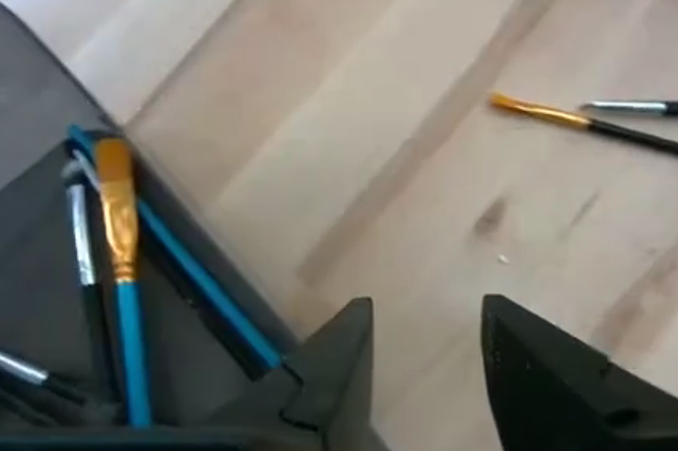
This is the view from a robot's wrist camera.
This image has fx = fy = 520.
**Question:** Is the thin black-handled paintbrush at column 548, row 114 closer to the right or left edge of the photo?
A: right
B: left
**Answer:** A: right

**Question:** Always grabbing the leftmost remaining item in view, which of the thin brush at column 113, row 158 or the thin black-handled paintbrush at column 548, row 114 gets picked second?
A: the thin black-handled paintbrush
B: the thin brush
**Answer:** A: the thin black-handled paintbrush

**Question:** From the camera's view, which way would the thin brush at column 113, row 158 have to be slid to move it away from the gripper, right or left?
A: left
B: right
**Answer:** A: left

